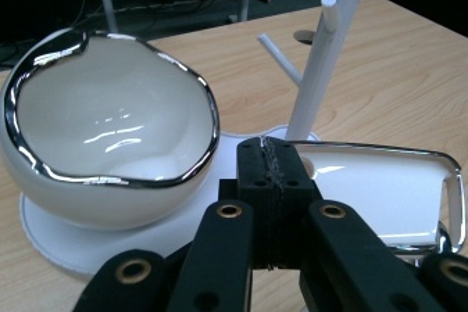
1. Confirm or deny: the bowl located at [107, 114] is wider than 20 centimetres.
No
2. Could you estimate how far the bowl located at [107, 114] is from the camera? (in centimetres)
23.9 centimetres
